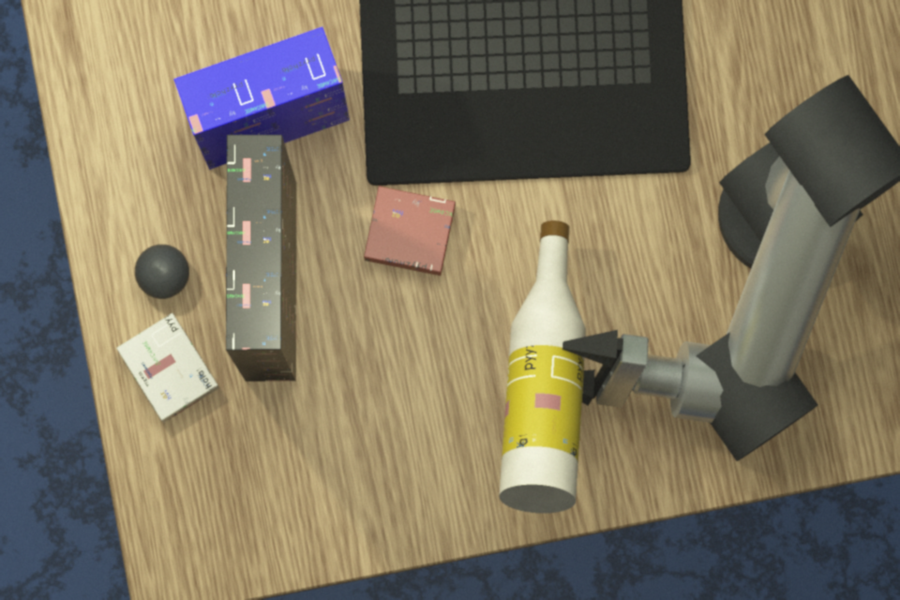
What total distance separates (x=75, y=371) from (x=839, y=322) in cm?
114.8

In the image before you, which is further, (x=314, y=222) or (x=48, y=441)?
(x=48, y=441)

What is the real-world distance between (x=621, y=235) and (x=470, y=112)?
0.667 feet

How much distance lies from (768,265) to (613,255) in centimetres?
24.0

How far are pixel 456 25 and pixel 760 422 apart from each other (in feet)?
1.746

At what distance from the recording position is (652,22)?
3.461 meters

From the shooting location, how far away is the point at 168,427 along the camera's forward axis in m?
3.420

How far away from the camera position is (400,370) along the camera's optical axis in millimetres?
3427

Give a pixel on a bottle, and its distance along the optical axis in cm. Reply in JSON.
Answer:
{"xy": [544, 388], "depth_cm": 327.8}

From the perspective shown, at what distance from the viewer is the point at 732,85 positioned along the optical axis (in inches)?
136.40

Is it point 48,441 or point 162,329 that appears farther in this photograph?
point 48,441

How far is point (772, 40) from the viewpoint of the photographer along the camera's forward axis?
347.1 centimetres

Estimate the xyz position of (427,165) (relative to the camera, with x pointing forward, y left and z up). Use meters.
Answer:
(3.443, 0.024, 0.140)

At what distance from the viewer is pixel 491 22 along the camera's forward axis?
11.356 feet

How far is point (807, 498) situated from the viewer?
4.146 m

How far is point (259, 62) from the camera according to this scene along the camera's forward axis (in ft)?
10.702

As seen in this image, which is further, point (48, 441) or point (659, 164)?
point (48, 441)

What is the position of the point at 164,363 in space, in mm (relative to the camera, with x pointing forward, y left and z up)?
(3402, 293, -65)
